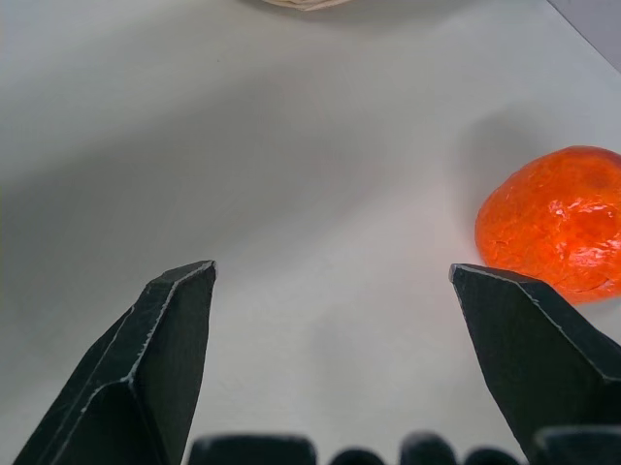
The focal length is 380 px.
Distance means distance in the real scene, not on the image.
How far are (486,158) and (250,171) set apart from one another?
0.133m

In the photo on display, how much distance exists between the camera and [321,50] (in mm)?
226

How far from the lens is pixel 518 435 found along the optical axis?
0.240 feet

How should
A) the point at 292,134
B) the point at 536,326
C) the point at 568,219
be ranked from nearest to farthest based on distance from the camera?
1. the point at 536,326
2. the point at 568,219
3. the point at 292,134

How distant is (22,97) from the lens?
0.195 meters

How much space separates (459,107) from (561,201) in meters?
0.098

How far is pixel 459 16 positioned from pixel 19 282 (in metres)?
0.295

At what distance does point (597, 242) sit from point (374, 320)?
9.6 centimetres

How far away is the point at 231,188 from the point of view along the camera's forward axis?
0.194 meters

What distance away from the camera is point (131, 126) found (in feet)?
0.648

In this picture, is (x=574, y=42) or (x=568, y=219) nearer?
(x=568, y=219)

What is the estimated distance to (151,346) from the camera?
0.062 m

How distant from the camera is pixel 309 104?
0.703 feet

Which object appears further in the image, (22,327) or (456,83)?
(456,83)

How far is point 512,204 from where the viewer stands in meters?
0.170

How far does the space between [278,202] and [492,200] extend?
0.345 ft

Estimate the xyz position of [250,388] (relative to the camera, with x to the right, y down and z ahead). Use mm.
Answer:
(-24, 68, 167)

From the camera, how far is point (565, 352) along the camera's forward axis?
6.3cm

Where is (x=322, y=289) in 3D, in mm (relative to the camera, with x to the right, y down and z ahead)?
(8, 27, 185)

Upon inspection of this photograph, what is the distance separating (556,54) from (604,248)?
0.173m

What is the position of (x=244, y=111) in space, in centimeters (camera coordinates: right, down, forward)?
(-3.4, -6.6, 20.8)

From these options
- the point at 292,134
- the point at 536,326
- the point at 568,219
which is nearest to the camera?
the point at 536,326

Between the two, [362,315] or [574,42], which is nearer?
[362,315]
